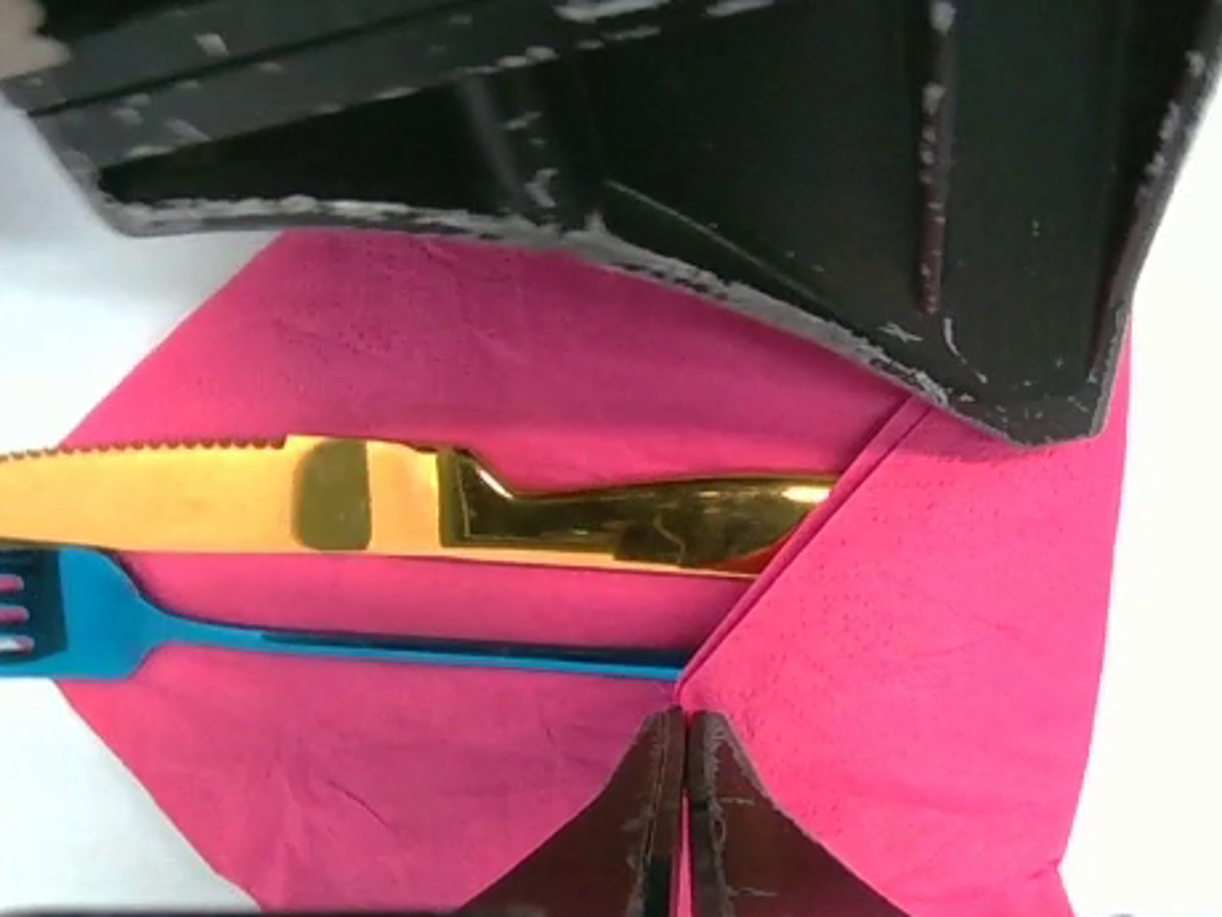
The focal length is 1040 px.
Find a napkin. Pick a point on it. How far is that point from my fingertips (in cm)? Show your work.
Where the fingertips would meet: at (681, 740), depth ≈ 14.9 cm
Napkin: at (952, 636), depth ≈ 17.0 cm
Forward = object depth - fingertip depth = 17.0 - 14.9 = 2.1 cm
Right of the fingertips ≈ 4.4 cm
Down from the fingertips ≈ -1.4 cm
Straight-line distance = sqrt(forward^2 + right^2 + down^2) = sqrt(2.1^2 + 4.4^2 + (-1.4)^2) = 5.1 cm
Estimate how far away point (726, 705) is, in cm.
17.5
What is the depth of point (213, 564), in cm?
17.6
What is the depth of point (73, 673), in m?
0.180
